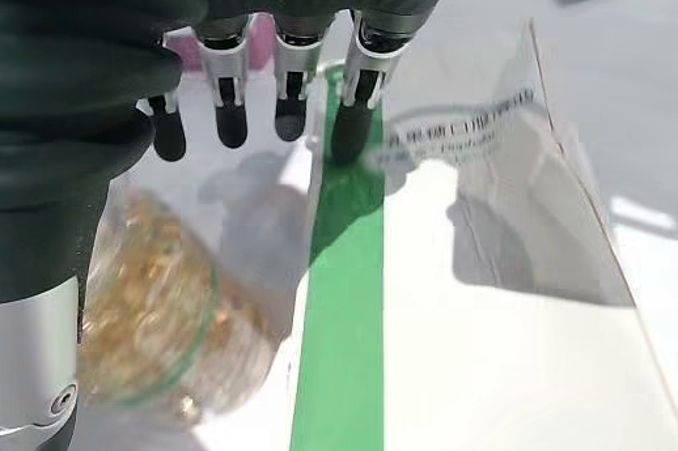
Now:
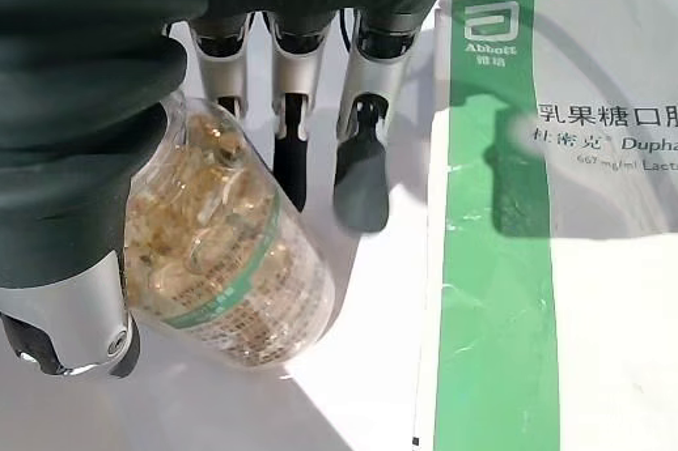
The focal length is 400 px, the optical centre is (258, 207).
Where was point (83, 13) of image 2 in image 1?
on the gripper
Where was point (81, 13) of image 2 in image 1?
on the gripper
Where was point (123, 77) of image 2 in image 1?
on the gripper
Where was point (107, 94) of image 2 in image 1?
on the gripper
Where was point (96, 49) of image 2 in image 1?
on the gripper
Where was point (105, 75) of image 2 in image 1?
on the gripper
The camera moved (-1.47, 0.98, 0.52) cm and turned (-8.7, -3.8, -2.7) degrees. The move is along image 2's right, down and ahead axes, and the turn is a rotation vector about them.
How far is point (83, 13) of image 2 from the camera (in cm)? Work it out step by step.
In image 1: it moves with the camera, so can't triangulate
Depth by eye ≈ 4.4 cm
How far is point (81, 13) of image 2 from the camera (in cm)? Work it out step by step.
In image 1: it moves with the camera, so can't triangulate
Depth by eye ≈ 4.4 cm
